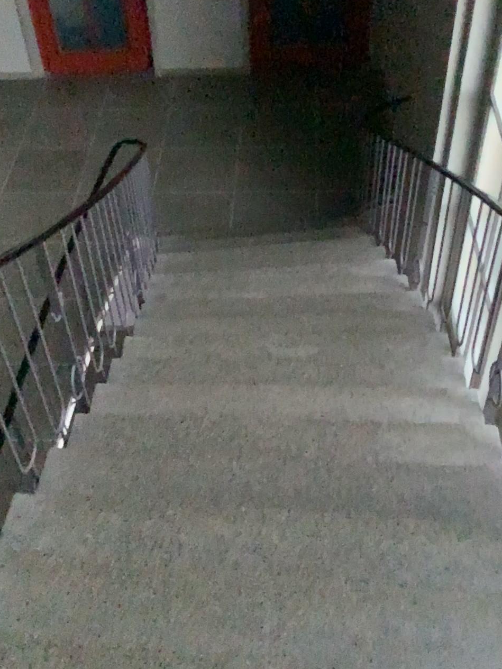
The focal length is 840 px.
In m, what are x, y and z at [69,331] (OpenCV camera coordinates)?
(-0.71, -0.01, 3.27)

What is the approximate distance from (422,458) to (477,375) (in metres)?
0.83

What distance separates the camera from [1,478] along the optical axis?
2584 millimetres

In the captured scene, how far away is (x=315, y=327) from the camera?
4.31 meters

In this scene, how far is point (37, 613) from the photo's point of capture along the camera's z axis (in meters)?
2.12

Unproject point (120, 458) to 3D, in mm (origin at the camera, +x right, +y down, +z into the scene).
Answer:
(-456, 435, 2927)

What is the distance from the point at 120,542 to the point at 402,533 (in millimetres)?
835

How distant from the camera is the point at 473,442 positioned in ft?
10.1

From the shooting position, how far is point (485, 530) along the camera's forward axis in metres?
2.56

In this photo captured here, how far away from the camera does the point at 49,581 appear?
2.25 m

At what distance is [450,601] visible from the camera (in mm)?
2211

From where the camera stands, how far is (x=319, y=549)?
2.42 m

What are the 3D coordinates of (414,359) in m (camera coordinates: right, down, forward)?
(0.75, 0.11, 3.87)

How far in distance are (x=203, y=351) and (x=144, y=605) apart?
1.97 meters

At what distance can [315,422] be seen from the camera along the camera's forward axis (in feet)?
10.6
